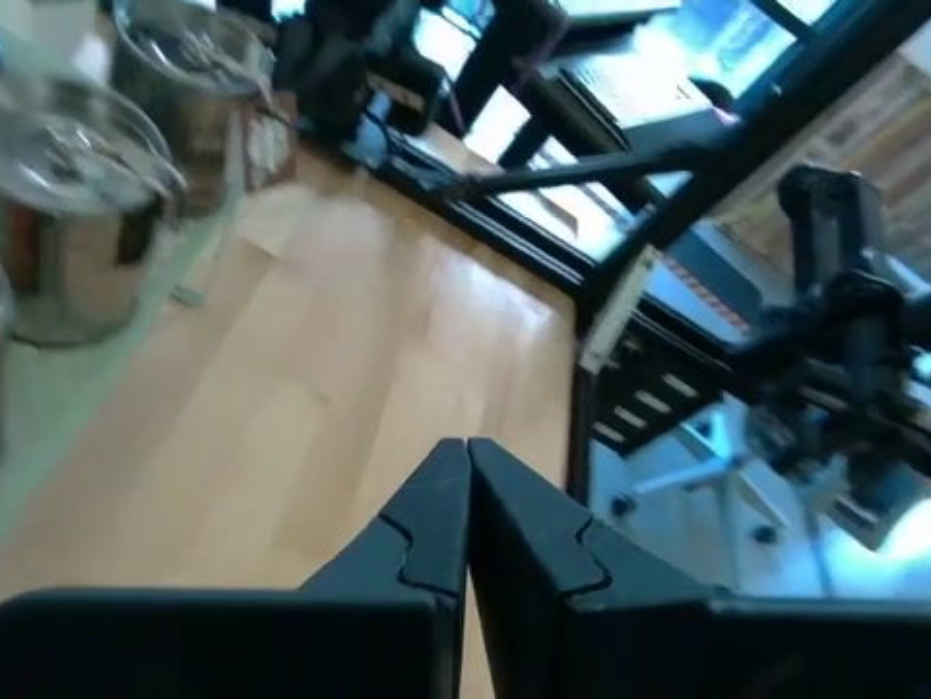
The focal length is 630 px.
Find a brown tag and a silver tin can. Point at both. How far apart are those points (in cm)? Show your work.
Brown tag: pixel (270, 123), depth ≈ 33.0 cm
Silver tin can: pixel (68, 181), depth ≈ 23.4 cm
Difference across the image ≈ 8.0 cm
Depth difference = 33.0 − 23.4 = 9.6 cm
Total distance = √(difference across the image² + depth difference²) = √(8.0² + 9.6²) = 12.5 cm
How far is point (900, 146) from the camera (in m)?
2.87
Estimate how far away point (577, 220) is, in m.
0.89
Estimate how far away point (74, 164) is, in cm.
23.9
